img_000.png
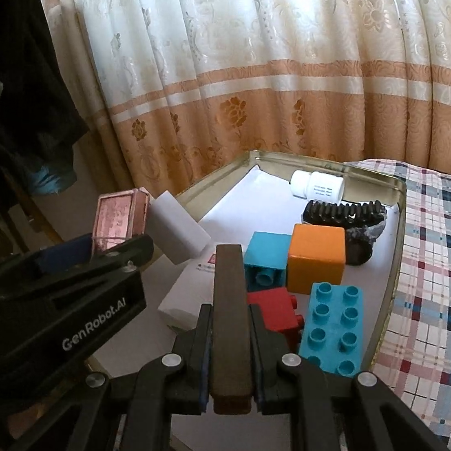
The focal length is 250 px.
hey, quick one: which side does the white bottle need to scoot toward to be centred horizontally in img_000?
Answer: Left
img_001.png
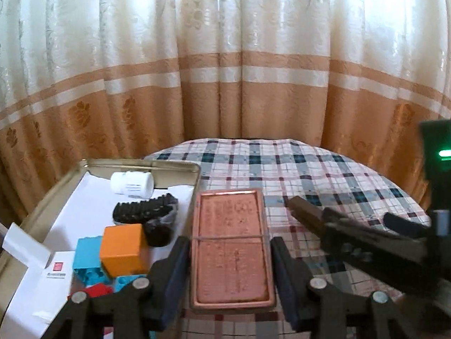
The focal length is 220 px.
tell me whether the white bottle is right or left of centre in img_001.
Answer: Left
